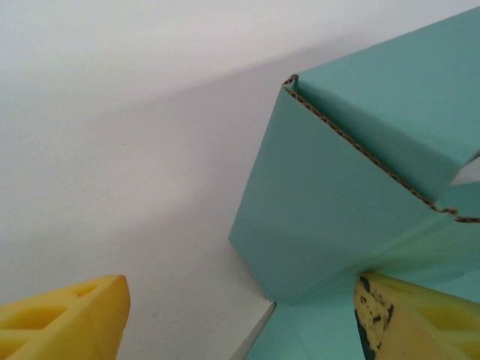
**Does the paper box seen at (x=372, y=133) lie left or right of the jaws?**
right

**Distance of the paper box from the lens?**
6.6 cm

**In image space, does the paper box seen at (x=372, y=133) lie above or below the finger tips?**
above

